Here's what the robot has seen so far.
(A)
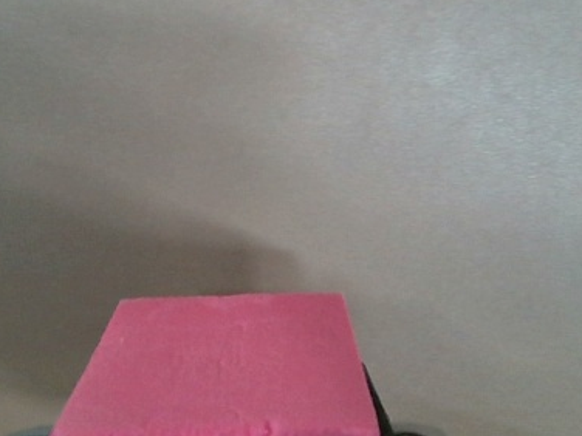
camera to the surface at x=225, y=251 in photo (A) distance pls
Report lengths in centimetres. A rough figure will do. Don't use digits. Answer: Twenty centimetres
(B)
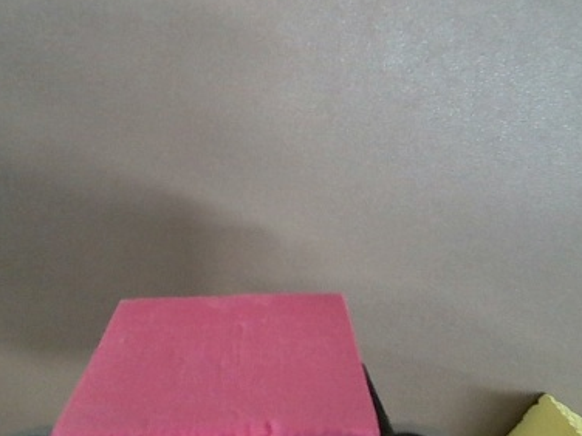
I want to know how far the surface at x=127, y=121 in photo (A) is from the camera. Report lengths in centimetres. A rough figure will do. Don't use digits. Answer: Nineteen centimetres
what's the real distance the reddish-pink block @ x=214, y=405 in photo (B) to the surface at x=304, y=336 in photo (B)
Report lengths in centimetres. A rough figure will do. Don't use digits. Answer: Three centimetres
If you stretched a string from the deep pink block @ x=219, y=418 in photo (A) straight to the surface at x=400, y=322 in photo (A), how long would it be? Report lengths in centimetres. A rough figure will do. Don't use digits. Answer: Eleven centimetres
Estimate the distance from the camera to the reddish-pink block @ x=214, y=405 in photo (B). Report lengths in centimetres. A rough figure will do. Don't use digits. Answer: Twelve centimetres
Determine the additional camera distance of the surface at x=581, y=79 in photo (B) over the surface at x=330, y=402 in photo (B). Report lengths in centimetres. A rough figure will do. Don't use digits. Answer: Ten centimetres
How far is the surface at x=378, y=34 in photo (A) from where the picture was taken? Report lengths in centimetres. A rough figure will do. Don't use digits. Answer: Nineteen centimetres
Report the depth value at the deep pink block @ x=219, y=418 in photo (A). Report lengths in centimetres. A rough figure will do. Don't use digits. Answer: Eleven centimetres
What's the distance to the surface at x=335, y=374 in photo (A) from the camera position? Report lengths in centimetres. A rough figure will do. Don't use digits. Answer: Thirteen centimetres
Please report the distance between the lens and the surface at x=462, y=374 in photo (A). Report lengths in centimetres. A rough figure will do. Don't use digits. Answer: Twenty-two centimetres
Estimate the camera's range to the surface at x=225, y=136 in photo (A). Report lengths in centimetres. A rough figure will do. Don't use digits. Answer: Nineteen centimetres
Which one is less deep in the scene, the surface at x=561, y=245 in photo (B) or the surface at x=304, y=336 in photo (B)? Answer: The surface at x=304, y=336 in photo (B)
